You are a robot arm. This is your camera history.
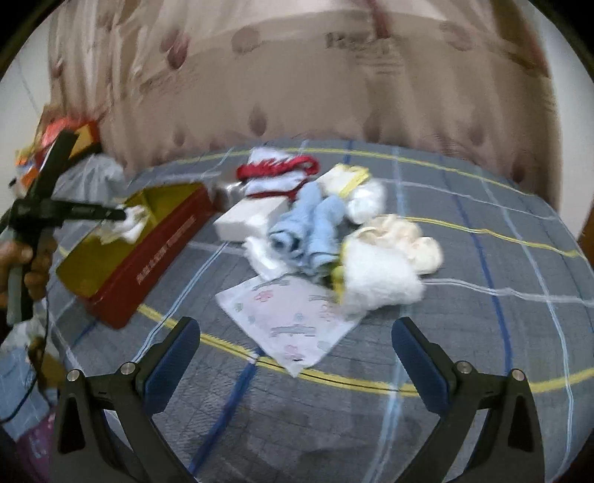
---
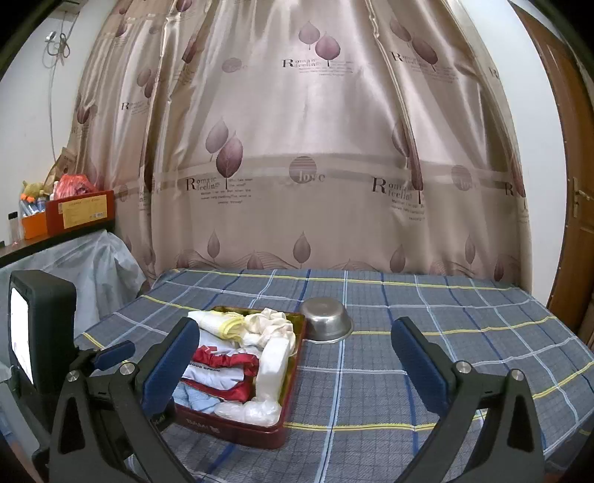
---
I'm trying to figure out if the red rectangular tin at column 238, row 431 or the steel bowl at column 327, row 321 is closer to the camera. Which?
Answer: the red rectangular tin
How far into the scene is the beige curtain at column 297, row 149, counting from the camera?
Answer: 60.8 cm
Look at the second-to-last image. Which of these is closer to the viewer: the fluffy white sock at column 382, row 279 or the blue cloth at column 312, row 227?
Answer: the fluffy white sock
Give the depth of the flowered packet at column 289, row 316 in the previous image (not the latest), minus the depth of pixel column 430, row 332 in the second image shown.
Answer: -20.8 cm
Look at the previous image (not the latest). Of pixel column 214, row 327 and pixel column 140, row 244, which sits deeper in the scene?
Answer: pixel column 140, row 244
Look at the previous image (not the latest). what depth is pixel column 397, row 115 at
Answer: 38.9 cm
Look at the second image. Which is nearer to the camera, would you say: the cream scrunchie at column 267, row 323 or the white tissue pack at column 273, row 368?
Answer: the white tissue pack
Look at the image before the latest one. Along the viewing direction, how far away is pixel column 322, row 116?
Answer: 46.3 cm
